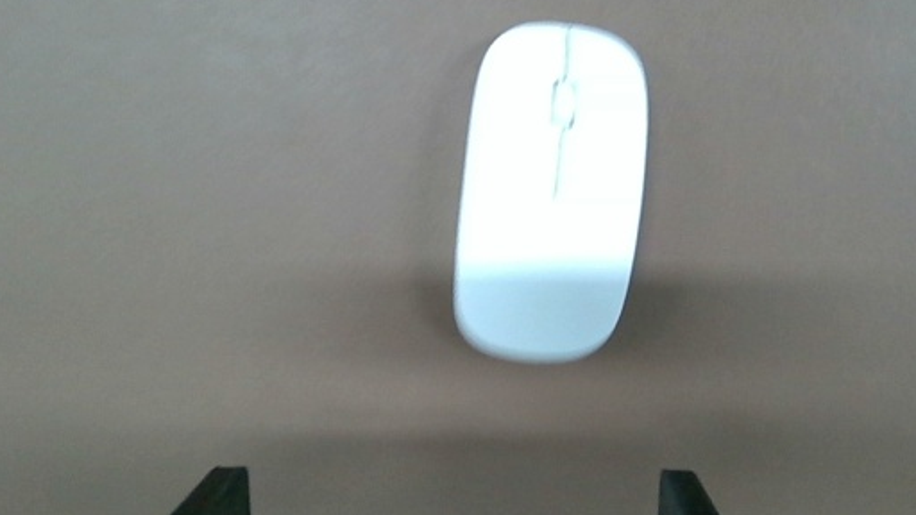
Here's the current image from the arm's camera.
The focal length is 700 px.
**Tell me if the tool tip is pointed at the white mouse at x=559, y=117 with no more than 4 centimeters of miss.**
Nope

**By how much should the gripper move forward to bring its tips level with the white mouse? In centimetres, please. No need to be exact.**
7 centimeters

